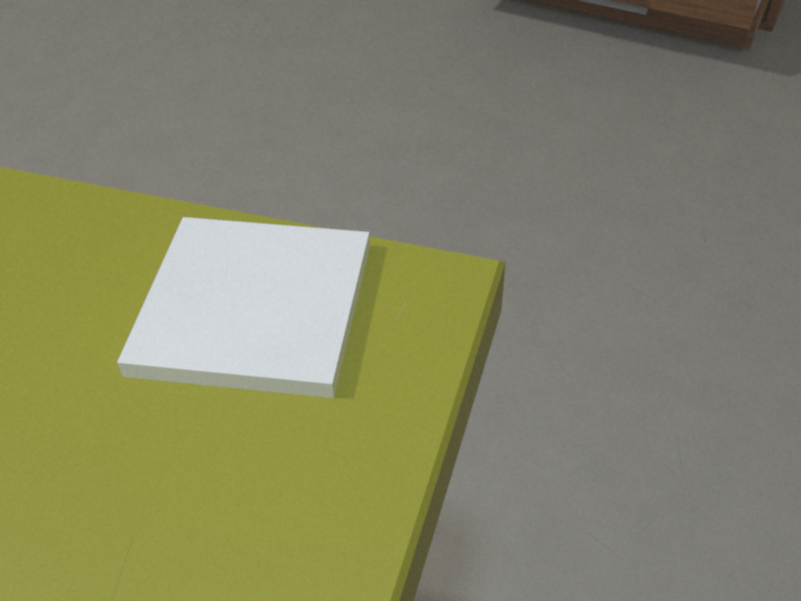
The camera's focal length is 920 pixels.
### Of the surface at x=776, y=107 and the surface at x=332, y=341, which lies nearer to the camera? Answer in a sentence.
The surface at x=332, y=341 is closer to the camera.

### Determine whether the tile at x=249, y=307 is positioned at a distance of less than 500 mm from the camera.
Yes.

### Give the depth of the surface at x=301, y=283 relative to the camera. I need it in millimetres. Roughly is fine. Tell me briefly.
Estimated at 314 mm.

